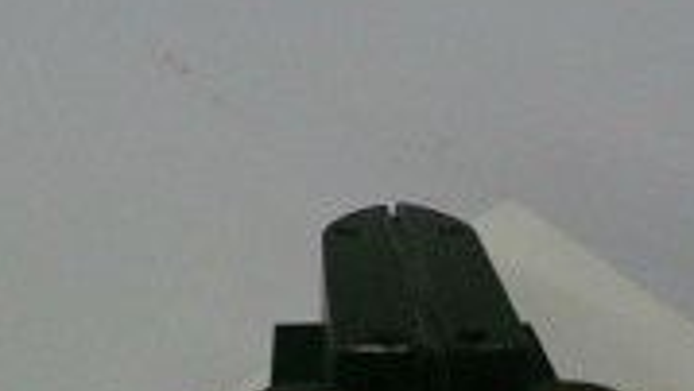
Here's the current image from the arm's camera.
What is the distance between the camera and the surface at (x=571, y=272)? Approximately 12.5 centimetres.
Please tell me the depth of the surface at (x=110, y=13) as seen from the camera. That's 22.1 centimetres.
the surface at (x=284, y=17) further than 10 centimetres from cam yes
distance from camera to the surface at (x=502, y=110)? That's 18.8 centimetres.
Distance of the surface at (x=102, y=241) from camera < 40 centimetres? yes
